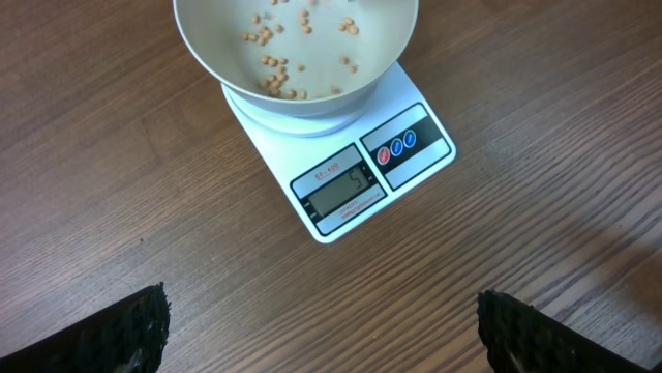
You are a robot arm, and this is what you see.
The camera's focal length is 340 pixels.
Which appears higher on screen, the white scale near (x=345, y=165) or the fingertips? the white scale near (x=345, y=165)
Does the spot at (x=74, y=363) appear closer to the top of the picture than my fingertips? nope
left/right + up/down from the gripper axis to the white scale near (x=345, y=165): 1.3cm to the right and 3.9cm down
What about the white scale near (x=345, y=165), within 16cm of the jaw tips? nope
